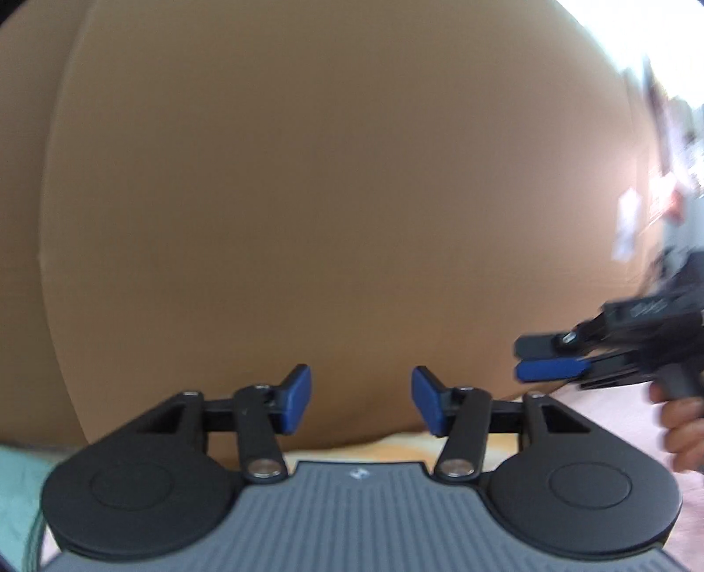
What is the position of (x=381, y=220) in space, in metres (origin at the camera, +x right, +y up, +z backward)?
(0.012, 0.044, -0.197)

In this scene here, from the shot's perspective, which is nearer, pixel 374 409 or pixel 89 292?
pixel 89 292

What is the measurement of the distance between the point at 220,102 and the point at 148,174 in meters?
0.05

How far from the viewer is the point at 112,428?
16.1 centimetres

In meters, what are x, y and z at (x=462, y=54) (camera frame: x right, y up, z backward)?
(0.074, 0.176, -0.187)

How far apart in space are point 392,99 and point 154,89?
5.51 inches

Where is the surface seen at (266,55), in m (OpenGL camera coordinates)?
(-0.053, 0.131, -0.140)

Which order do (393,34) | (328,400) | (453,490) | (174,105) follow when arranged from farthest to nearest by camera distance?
(328,400)
(393,34)
(174,105)
(453,490)

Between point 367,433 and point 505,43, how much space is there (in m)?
0.36

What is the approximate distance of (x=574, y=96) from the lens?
0.25m

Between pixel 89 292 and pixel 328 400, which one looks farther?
pixel 328 400

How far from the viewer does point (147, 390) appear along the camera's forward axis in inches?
6.55

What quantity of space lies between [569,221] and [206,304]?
0.33 metres

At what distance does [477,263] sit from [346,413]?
0.497ft

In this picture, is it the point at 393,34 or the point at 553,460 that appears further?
the point at 393,34

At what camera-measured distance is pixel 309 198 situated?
0.17m

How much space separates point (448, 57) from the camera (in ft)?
0.60

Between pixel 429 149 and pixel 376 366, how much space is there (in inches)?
6.08

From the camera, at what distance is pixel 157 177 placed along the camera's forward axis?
0.14 metres

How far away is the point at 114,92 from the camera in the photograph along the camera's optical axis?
0.11 metres

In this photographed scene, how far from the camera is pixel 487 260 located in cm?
24.5

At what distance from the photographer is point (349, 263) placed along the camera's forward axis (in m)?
0.20

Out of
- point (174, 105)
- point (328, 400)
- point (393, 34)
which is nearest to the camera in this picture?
point (174, 105)
